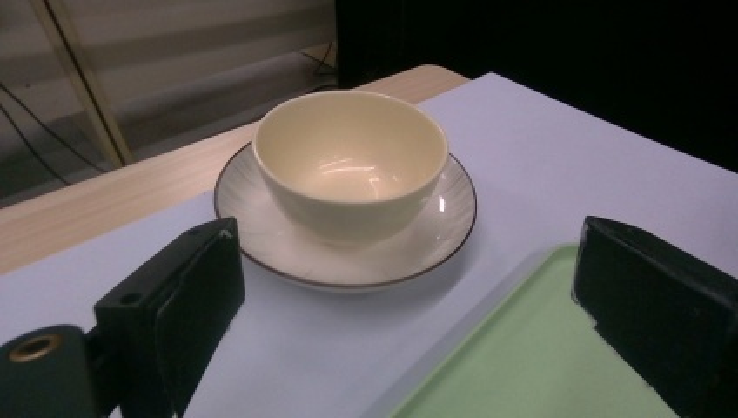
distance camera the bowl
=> Approximately 30.3 centimetres
